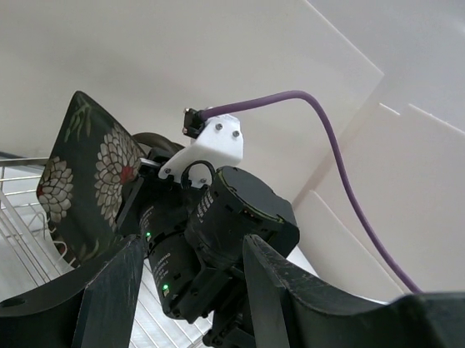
The left/right displacement of the black plate at 90,175 relative to the tool tip is 14.6 centimetres left.
The remaining forward travel before the fingers are even with the black plate at 90,175 is 22.3 centimetres.
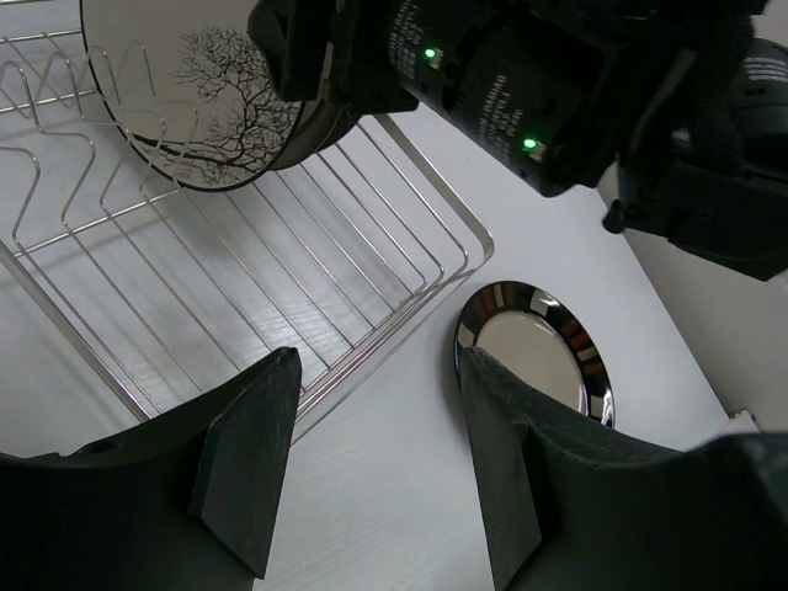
The left/right displacement of the brown-rimmed plate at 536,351 relative to the tool tip is 16.3 centimetres right.
The remaining forward travel before the fingers are even with the brown-rimmed plate is 21.7 centimetres.
